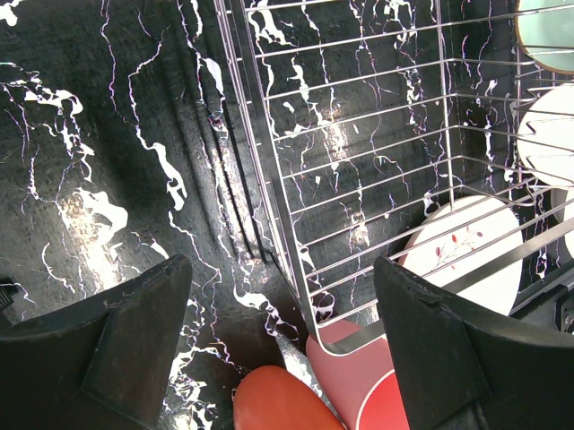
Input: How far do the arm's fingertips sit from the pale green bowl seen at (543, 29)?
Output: 0.372 m
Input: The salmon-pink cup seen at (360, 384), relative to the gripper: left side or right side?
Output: Right
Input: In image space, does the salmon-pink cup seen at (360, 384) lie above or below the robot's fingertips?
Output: Below
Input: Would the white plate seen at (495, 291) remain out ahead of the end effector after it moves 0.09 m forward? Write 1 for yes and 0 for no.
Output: 1
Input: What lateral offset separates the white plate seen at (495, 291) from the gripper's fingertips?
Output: Right by 0.263 m
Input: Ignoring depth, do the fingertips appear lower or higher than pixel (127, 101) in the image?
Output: Lower
